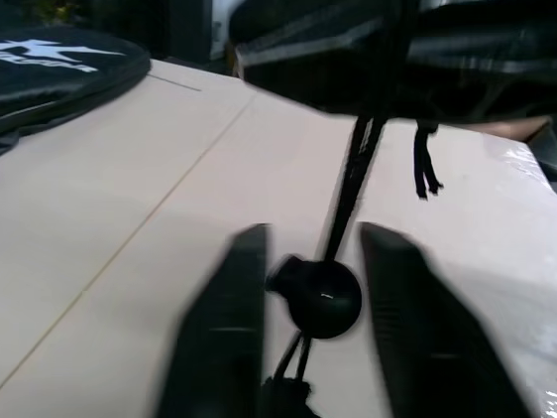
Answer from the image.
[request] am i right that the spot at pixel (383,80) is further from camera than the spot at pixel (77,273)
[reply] Nope.
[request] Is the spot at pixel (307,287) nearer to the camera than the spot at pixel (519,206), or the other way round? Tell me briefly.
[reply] The spot at pixel (307,287), I think.
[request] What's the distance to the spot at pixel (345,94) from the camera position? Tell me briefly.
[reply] About 7.0 centimetres from the camera.
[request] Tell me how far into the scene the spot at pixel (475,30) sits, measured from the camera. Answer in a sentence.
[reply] It's about 6.3 centimetres away.
